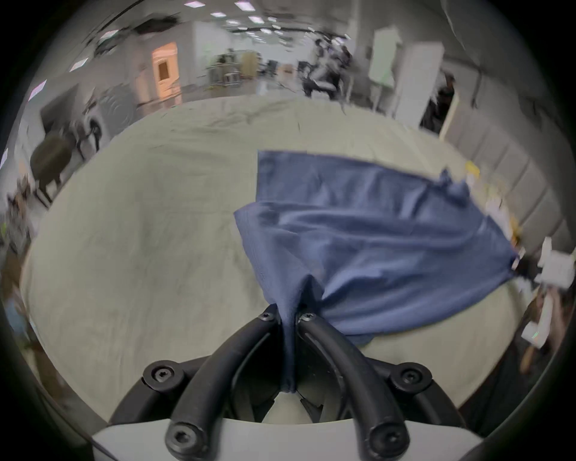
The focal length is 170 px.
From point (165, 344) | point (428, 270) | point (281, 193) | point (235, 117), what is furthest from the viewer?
point (235, 117)

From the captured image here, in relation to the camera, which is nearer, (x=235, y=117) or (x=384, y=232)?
(x=384, y=232)

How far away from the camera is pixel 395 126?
51.2 cm

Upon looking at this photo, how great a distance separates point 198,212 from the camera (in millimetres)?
197

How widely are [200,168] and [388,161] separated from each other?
0.370m

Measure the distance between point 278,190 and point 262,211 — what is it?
5.5 centimetres

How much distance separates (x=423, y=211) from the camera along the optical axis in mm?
200

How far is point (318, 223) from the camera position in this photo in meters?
0.175

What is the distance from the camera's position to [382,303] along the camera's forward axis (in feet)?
0.419

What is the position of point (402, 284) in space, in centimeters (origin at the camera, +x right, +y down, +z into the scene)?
(10.9, 5.2, 13.5)

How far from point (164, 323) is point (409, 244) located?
0.268 metres

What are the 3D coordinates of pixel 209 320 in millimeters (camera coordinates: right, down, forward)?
(-70, 80, 129)

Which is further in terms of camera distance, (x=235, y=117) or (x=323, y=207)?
(x=235, y=117)

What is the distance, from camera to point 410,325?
118 mm

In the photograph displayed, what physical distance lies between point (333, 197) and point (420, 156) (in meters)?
0.406

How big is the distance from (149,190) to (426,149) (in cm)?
77.0

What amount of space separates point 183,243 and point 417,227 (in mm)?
281

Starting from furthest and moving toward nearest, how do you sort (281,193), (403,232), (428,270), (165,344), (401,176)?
(401,176), (281,193), (403,232), (428,270), (165,344)

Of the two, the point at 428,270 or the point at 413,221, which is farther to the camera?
the point at 413,221

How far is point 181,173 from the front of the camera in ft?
0.800

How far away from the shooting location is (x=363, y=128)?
418 millimetres

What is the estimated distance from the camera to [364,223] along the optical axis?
175mm

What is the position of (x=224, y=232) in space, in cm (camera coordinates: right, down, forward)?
(-7.1, 0.3, 18.2)
